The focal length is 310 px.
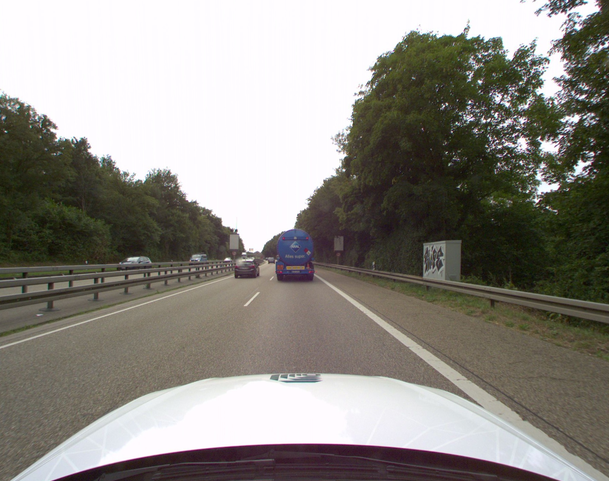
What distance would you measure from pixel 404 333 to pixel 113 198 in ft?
154

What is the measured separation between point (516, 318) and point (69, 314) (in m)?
11.3

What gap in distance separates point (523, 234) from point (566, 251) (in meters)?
5.40

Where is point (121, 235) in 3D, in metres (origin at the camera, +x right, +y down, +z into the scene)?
(-26.06, -0.69, 42.90)

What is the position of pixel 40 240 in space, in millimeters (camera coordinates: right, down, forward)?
(-26227, 48, 29595)

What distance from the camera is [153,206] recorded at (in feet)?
156

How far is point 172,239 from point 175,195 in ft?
35.6

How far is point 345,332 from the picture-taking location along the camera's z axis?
6.20m

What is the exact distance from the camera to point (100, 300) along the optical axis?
34.0ft

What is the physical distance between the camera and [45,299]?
310 inches

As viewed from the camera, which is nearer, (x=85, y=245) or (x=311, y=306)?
(x=311, y=306)

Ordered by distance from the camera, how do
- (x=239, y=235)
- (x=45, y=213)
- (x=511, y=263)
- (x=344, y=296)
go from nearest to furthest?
(x=344, y=296) < (x=511, y=263) < (x=45, y=213) < (x=239, y=235)

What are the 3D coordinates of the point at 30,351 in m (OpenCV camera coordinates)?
(-4.64, 1.85, 4.93)

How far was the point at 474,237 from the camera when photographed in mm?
19192

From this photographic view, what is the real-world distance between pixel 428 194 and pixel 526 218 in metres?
5.78

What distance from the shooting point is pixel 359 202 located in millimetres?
22401

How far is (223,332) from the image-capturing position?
618 centimetres

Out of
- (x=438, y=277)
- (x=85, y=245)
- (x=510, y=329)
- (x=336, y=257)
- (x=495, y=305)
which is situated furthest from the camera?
(x=336, y=257)

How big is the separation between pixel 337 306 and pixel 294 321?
264 cm

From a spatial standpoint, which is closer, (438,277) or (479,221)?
(438,277)

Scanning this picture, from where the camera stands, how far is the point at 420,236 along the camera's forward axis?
59.5 ft

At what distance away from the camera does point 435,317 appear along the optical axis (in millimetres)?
7720

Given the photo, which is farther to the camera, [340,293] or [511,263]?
[511,263]
